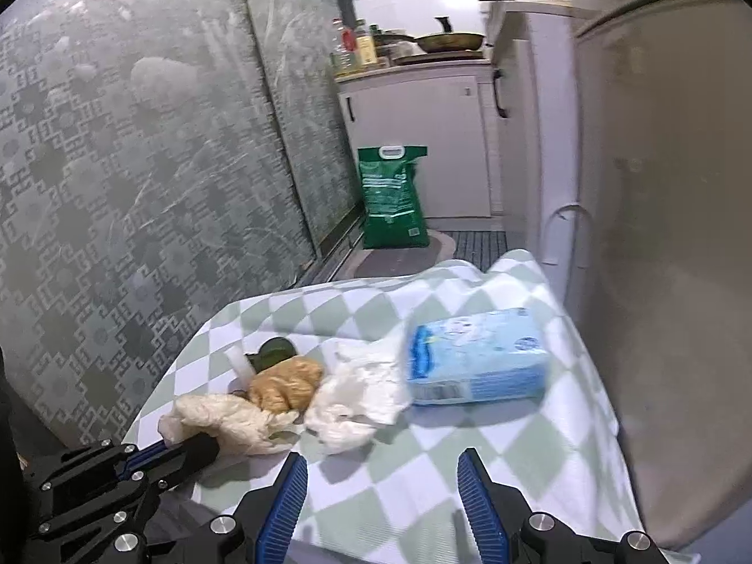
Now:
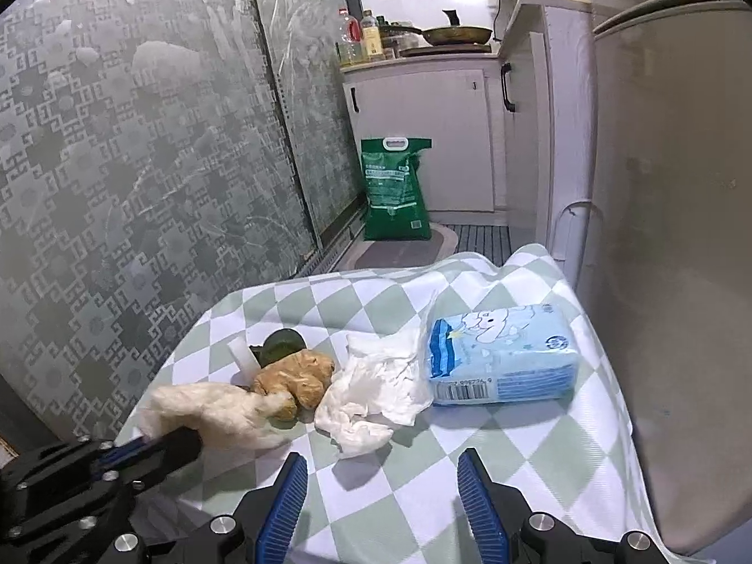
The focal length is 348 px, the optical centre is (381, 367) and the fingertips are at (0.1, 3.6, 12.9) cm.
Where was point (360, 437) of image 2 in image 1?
[343, 435]
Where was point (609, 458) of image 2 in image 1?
[579, 453]
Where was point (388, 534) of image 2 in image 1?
[367, 523]
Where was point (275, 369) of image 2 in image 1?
[268, 375]
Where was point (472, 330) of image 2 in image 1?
[449, 334]
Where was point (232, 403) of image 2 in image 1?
[237, 409]
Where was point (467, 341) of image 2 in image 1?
[443, 345]
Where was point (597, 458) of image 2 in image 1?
[567, 453]
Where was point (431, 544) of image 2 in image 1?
[406, 532]
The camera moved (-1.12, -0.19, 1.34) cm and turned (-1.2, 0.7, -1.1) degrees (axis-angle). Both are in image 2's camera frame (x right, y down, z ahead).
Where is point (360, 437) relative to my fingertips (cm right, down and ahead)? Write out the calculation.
Same point in image 1: (343, 435)
Lens distortion: small
Corrected for the turn = (343, 435) rotated by (1.2, -0.7, 1.1) degrees = (338, 427)
Parallax in x = 338 - 360 = -22 px
Pixels from centre = 338 - 381 = -43 px
Depth = (focal length * move right - pixels from centre * move ahead) / parallax = (348 * (-1.12) - (-43) * 1.34) / (-22) = (-389.76 - (-57.62)) / (-22) = -332.14 / (-22) = 15.1 cm
Right of the camera = (x - centre x) * depth / focal length = (360 - 381) * 15.1 / 348 = -0.9 cm
Down from the camera = (y - centre y) * depth / focal length = (437 - 367) * 15.1 / 348 = 3.0 cm
Offset = (right, down, depth) - fingertips = (-0.9, 3.0, 15.1) - (0.1, 3.6, 12.9) = (-1.0, -0.6, 2.2) cm
Is that point where the fingertips would close? no
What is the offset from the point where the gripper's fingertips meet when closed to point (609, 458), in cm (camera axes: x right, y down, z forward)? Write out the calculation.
Same point in image 1: (579, 453)
Lens distortion: too large to triangulate
Estimated depth ≈ 11.9 cm
Right of the camera ≈ 9.5 cm
Down from the camera ≈ 3.8 cm
Offset = (right, down, depth) - fingertips = (9.5, 3.8, 11.9) - (0.1, 3.6, 12.9) = (9.4, 0.2, -1.0) cm
Is that point where the fingertips would close? no
